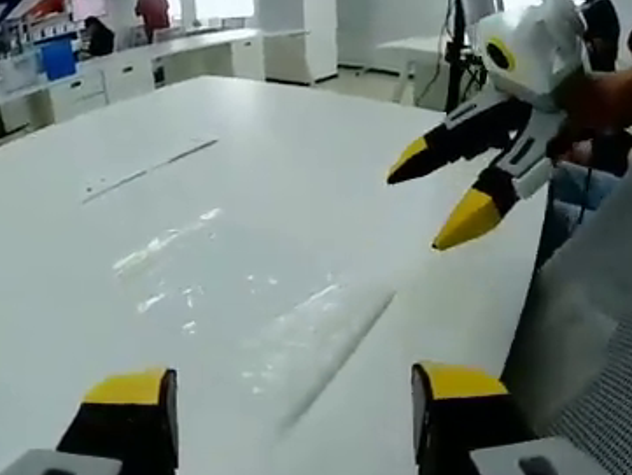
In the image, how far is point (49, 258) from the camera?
376mm

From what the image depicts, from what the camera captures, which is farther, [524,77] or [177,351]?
[177,351]

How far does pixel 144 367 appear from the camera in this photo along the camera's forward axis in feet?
0.889

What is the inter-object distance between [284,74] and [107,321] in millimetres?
4175

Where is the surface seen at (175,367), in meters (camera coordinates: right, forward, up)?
(-0.111, 0.275, -0.108)

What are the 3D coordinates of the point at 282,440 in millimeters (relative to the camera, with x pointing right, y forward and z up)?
(-20, 229, -141)

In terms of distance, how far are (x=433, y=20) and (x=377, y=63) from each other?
1.000 m

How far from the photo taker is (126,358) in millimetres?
277

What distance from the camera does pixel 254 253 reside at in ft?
1.319

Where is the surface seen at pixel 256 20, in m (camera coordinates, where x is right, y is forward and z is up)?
(-0.722, 4.053, 2.714)

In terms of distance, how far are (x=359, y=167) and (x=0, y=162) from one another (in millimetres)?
844

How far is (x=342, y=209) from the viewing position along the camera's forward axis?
1.562 ft

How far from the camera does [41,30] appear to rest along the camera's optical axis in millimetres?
4121

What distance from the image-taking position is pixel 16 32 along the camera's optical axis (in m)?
3.402

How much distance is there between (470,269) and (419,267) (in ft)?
0.185

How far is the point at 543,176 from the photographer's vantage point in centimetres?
20.9

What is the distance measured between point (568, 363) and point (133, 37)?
4.803m

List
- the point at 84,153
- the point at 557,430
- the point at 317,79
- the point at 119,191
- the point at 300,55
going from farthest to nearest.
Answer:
the point at 317,79
the point at 300,55
the point at 84,153
the point at 119,191
the point at 557,430

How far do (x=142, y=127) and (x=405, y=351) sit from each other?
30.40 inches

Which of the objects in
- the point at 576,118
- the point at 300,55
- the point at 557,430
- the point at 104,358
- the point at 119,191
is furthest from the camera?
the point at 300,55

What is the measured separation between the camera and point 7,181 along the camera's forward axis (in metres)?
0.561

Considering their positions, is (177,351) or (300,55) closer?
(177,351)

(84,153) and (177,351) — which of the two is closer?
(177,351)
